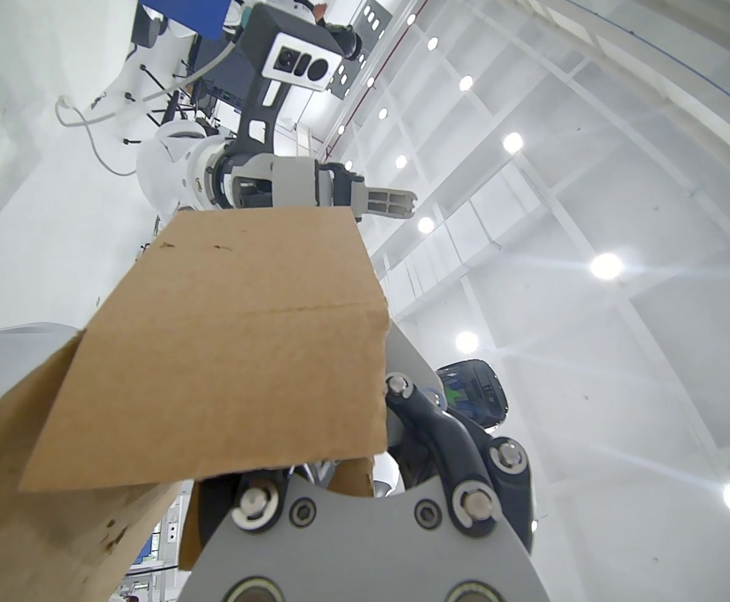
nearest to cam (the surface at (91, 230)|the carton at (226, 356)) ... carton at (226, 356)
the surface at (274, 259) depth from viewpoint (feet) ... 0.3
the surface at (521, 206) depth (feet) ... 14.7
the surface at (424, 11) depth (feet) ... 22.4
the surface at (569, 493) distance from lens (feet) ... 10.8
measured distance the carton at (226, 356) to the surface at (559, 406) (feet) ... 14.6
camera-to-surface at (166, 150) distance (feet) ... 0.9
